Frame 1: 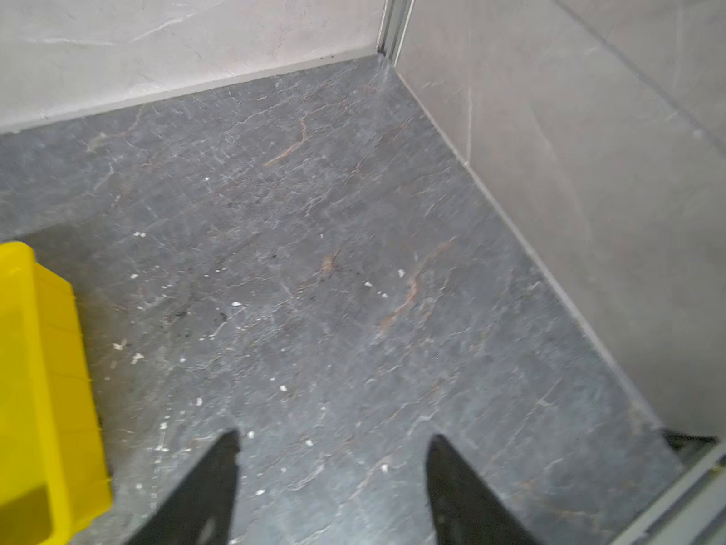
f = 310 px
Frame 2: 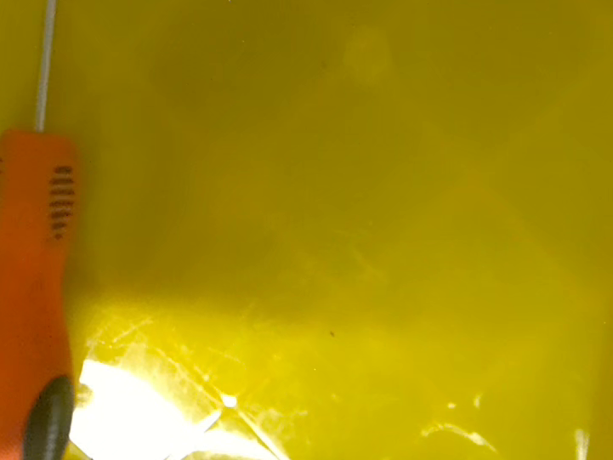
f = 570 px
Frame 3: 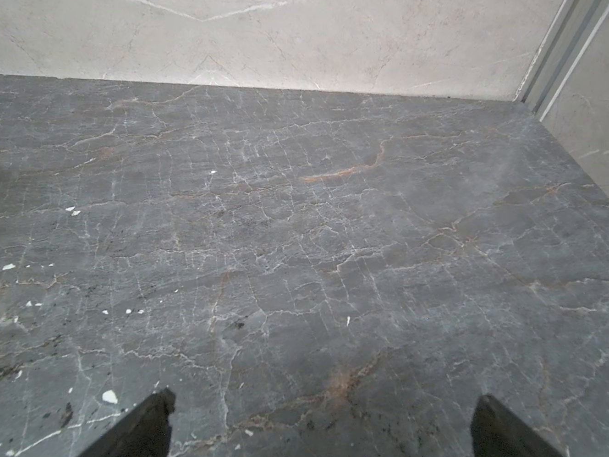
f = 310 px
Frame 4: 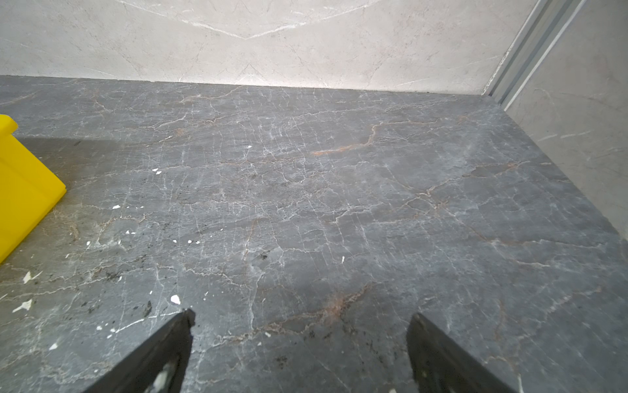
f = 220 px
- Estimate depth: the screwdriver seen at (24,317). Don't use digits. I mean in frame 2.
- eleven centimetres
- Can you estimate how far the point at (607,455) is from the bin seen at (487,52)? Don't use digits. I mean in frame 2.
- nine centimetres
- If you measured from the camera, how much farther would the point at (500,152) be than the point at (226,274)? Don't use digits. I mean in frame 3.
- ten centimetres
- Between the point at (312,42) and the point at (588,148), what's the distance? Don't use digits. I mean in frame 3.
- thirty-five centimetres
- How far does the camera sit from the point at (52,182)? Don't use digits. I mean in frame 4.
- twenty-one centimetres
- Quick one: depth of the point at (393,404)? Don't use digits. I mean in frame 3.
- sixteen centimetres
